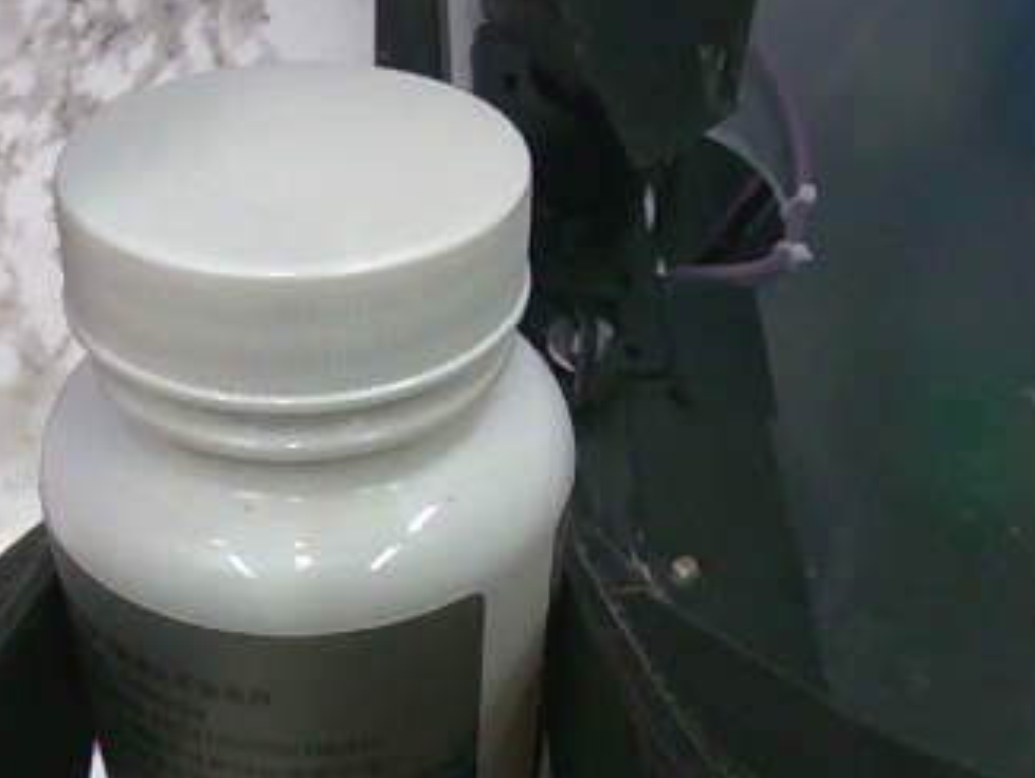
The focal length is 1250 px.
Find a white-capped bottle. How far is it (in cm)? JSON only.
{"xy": [312, 455], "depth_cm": 9.4}
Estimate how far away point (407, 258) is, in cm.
8.9
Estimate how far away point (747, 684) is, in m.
0.093
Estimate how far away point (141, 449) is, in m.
0.101
